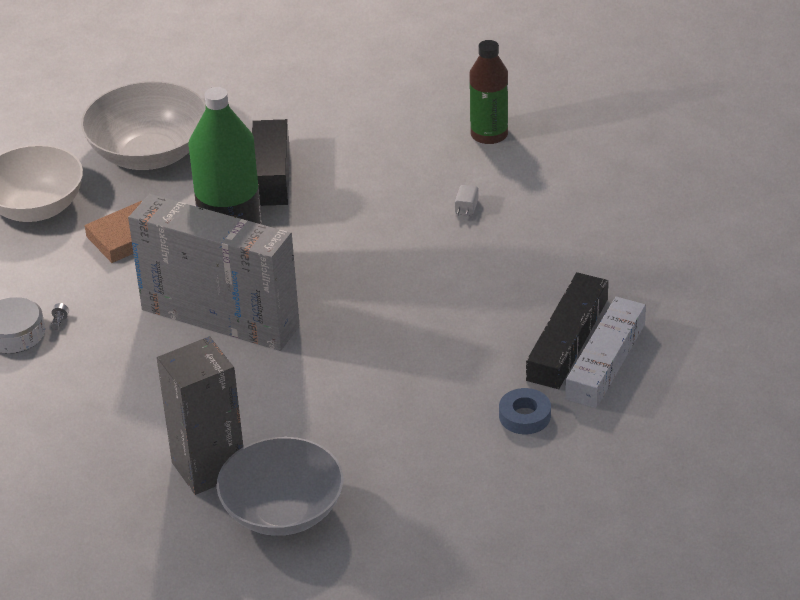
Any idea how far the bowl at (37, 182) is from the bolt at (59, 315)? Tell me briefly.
The straight-line distance between the bowl at (37, 182) and the bolt at (59, 315) is 1 foot.
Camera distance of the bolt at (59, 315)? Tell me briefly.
The camera sees the bolt at (59, 315) at a depth of 10 feet.
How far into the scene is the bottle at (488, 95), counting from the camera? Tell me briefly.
The bottle at (488, 95) appears at a camera distance of 10 feet.
